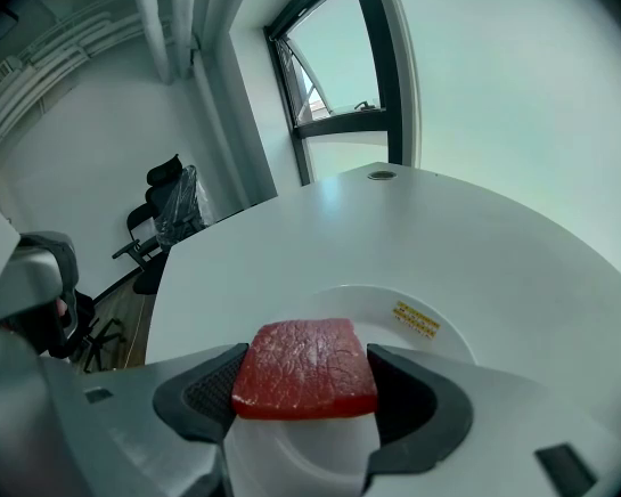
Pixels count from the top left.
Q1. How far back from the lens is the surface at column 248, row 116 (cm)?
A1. Somewhere near 112.9 cm.

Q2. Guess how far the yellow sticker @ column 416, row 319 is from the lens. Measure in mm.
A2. It's roughly 111 mm from the lens.

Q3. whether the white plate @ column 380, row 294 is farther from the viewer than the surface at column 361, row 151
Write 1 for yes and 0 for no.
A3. 0

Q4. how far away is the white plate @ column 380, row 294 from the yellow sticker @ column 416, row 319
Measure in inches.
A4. Estimated: 1.3 in.

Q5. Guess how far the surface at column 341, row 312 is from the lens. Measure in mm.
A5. About 131 mm.

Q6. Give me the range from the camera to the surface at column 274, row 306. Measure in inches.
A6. Its depth is about 6.1 in.

